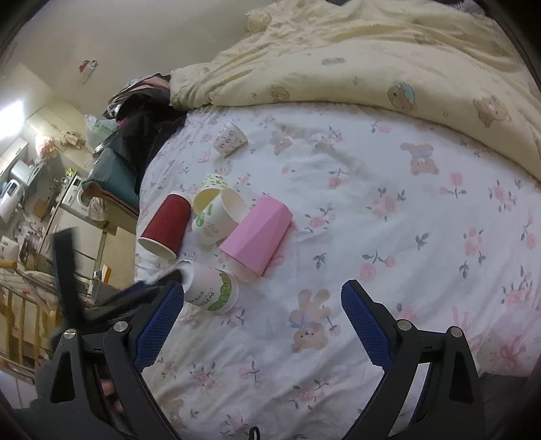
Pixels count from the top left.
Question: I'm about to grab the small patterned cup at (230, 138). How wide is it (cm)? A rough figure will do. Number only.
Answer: 7

